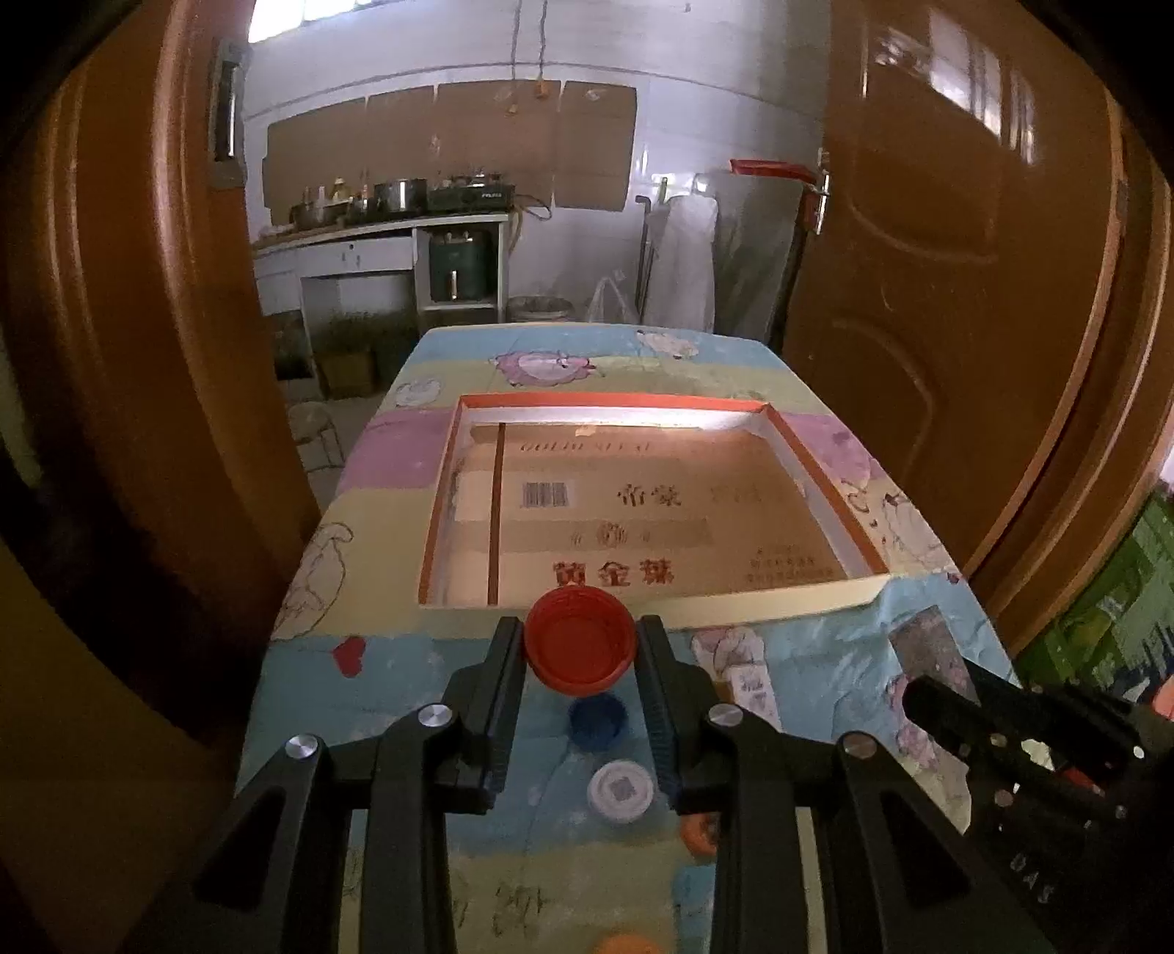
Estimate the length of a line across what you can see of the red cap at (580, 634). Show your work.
Real size ≈ 3.0 cm
Opposite edges: (580, 585), (580, 696)
Apparent size = 696 − 585 = 111 px
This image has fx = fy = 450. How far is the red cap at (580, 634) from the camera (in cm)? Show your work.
Depth = focal length × real size / apparent size = 450 × 3.0 / 111 = 12.2 cm
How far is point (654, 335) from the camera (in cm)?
62.5
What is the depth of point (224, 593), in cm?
19.2
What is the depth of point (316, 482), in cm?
128.7
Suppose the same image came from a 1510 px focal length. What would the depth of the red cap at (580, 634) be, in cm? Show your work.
Depth = focal length × real size / apparent size = 1510 × 3.0 / 111 = 40.8 cm
